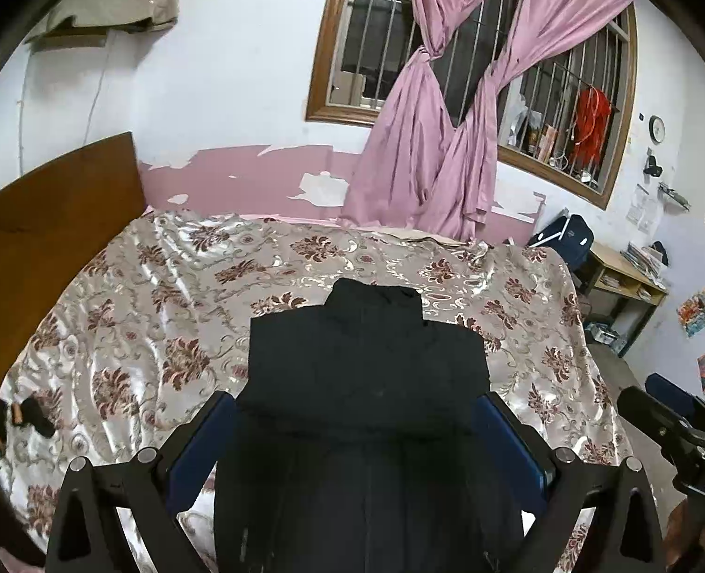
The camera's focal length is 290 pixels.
**Question:** I'm trying to figure out how much farther back the surface at x=425, y=150 is than the surface at x=414, y=479. Any idea? Answer in a sentence.
**Answer:** It's 72.6 centimeters farther away.

**Question:** What distance separates the surface at x=302, y=289 from the camera? Tell me briefly.
**Answer:** About 76.9 centimeters from the camera.

**Question:** the surface at x=397, y=391 vs the surface at x=119, y=352, which is further away
Answer in a sentence.
**Answer:** My answer is the surface at x=119, y=352.

**Question:** Tell me the distance from the camera to the surface at x=334, y=450. Tell me briefly.
**Answer:** Somewhere near 39.2 centimeters.

**Question:** Given 30 centimeters, is the surface at x=386, y=290 nearer the camera than that? Return a boolean.
**Answer:** false

